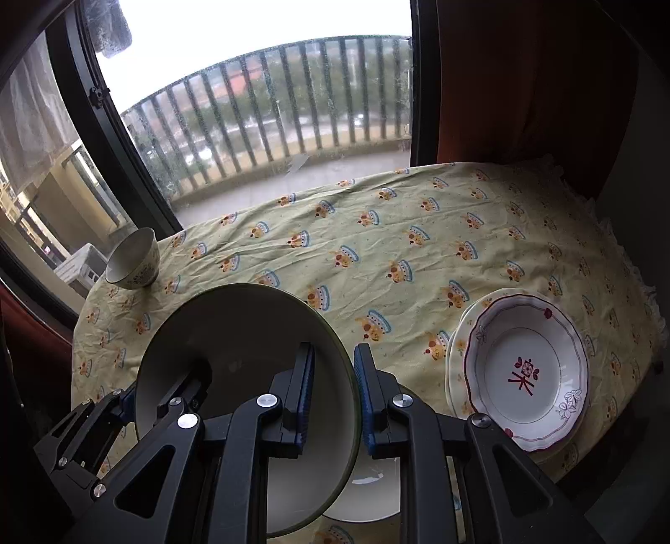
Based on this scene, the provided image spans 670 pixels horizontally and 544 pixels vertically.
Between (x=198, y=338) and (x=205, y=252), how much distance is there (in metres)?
0.328

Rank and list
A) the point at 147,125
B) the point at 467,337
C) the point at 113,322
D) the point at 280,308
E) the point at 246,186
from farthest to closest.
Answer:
the point at 246,186 > the point at 147,125 > the point at 113,322 > the point at 467,337 > the point at 280,308

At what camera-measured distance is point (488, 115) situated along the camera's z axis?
38.5cm

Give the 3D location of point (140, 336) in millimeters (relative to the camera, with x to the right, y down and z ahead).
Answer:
(-317, 81, 332)

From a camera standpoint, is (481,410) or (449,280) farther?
(449,280)

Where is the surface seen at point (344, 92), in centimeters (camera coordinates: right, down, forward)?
(2.7, -45.8, 48.1)

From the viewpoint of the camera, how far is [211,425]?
68 millimetres

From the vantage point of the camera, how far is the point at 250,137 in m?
0.524

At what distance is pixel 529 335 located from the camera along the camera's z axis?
9.45 inches

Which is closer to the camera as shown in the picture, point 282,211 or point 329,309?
point 329,309

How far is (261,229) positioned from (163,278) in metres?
0.205

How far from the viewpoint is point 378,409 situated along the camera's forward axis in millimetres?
75

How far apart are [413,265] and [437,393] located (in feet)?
0.581

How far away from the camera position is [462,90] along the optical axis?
14.16 inches

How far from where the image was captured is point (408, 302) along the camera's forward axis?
31.7 cm

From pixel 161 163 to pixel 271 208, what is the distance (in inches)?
14.26

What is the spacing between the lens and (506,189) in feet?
1.402
